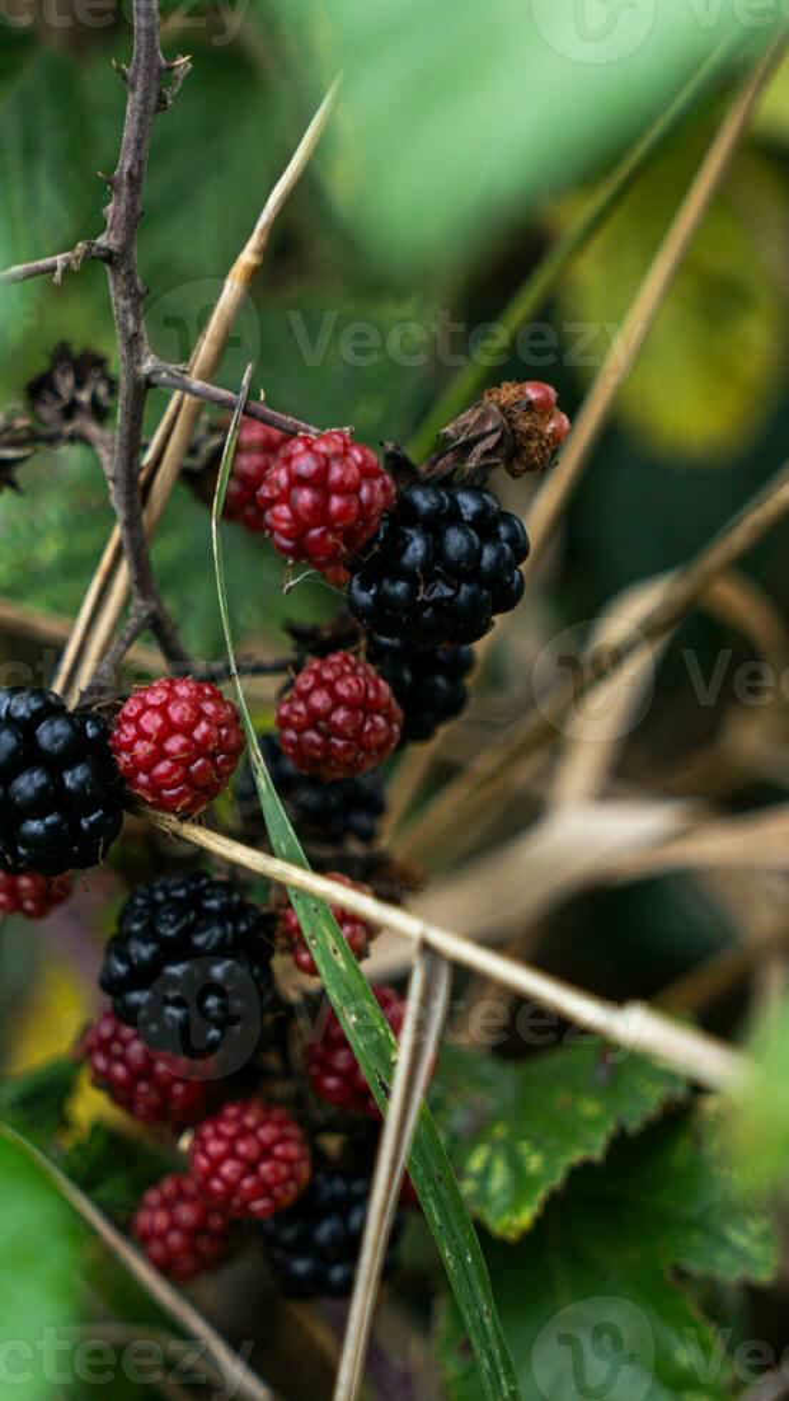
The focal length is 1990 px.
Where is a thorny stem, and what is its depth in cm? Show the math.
Pixel: (222, 398)
Endpoints: (143, 366), (318, 435)
Size in pixels = sqrt((318 - 143)^2 + (435 - 366)^2) = 188 px
Physical size: about 1.8 cm
Distance from the camera = focal length * physical size / size in pixels = 1990 * 1.8 / 188 = 19.1 cm
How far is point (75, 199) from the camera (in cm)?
25.8
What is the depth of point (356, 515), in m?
0.18
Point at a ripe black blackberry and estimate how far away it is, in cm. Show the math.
Pixel: (192, 969)
Endpoints: (162, 877), (223, 1074)
Size in pixels = sqrt((223 - 162)^2 + (1074 - 877)^2) = 206 px
Physical size: about 2.1 cm
Distance from the camera = focal length * physical size / size in pixels = 1990 * 2.1 / 206 = 20.3 cm
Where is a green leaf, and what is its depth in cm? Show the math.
Pixel: (536, 1121)
Endpoints: (450, 1158), (662, 1070)
Size in pixels = sqrt((662 - 450)^2 + (1158 - 1070)^2) = 230 px
Physical size: about 2.8 cm
Distance from the camera = focal length * physical size / size in pixels = 1990 * 2.8 / 230 = 24.2 cm
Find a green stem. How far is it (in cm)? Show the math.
Pixel: (563, 253)
Endpoints: (412, 456), (738, 36)
Size in pixels = sqrt((738 - 412)^2 + (456 - 36)^2) = 532 px
Physical size: about 6.6 cm
Distance from the camera = focal length * physical size / size in pixels = 1990 * 6.6 / 532 = 24.7 cm
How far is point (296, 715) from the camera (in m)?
0.20
